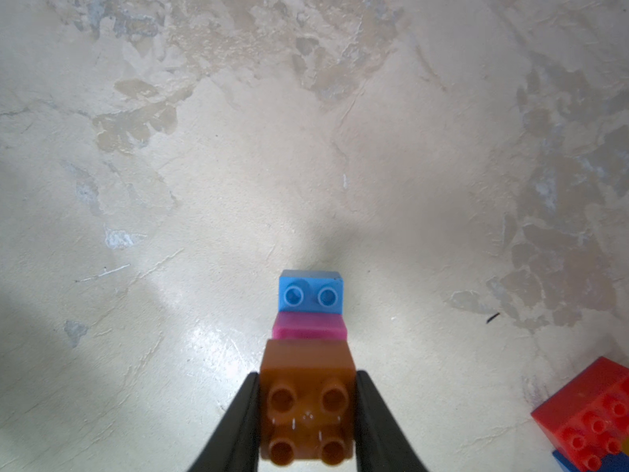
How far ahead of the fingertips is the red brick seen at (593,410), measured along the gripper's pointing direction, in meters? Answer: 0.049
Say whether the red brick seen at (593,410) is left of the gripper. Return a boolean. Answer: false
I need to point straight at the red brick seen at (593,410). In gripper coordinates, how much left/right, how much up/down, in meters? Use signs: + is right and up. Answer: (0.185, -0.085)
